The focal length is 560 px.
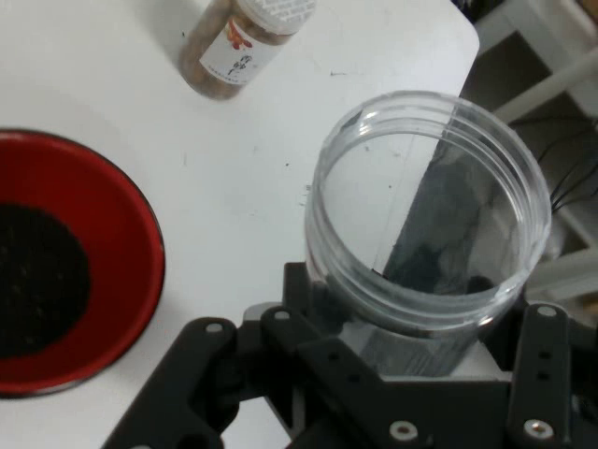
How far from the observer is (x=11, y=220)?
35.9 centimetres

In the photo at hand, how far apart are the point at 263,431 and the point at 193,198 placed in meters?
0.186

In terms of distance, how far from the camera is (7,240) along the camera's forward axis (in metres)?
0.354

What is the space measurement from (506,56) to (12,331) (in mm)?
1236

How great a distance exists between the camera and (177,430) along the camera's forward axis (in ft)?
0.330

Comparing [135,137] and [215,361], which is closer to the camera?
[215,361]

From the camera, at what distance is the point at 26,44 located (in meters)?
0.416

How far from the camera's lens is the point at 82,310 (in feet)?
1.197

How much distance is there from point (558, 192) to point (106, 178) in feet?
3.942

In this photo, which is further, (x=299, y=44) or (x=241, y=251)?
(x=299, y=44)

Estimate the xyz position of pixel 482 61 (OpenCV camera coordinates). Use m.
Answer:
(0.420, -0.373, 1.308)

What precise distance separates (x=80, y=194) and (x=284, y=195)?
0.602 ft

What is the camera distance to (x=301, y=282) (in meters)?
0.171

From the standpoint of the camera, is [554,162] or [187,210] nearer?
[187,210]

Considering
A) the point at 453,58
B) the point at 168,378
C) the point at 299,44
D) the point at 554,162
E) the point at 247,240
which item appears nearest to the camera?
the point at 168,378

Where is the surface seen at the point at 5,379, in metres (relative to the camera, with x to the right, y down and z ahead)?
(-0.156, 0.082, 0.301)

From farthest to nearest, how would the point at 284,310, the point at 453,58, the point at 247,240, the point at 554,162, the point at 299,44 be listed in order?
the point at 554,162 > the point at 453,58 > the point at 299,44 > the point at 247,240 > the point at 284,310

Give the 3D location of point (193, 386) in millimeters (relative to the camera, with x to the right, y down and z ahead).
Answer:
(-21, 33, 115)

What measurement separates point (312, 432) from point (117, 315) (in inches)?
10.67

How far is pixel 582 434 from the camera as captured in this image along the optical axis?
99 mm

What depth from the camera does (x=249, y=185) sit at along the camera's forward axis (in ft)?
1.584

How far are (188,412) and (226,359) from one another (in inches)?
1.16

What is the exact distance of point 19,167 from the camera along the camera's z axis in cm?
34.7
